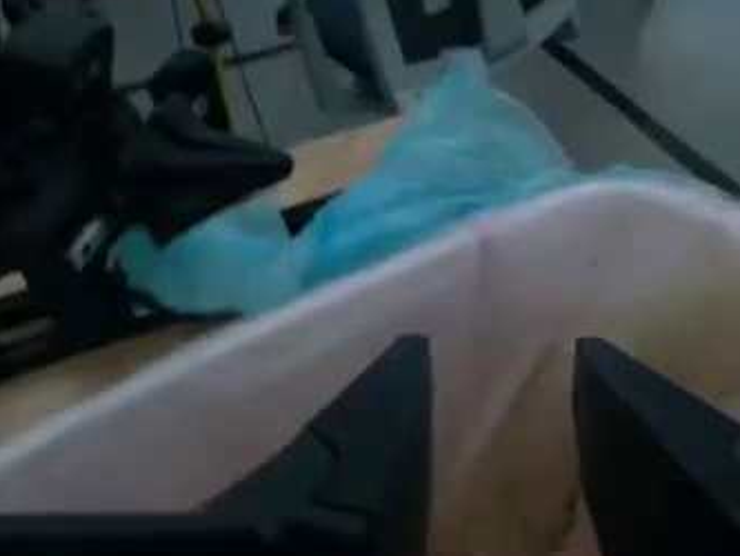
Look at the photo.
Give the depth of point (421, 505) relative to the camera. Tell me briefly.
0.092 metres from the camera.
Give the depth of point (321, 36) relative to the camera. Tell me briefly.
1.369 metres from the camera.
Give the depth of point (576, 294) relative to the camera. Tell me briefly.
0.212 metres from the camera.
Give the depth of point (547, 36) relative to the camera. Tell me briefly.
1.439 metres from the camera.
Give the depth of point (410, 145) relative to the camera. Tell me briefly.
0.569 metres from the camera.
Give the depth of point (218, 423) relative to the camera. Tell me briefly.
0.184 metres from the camera.
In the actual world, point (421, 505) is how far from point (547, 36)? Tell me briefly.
~1.490 metres
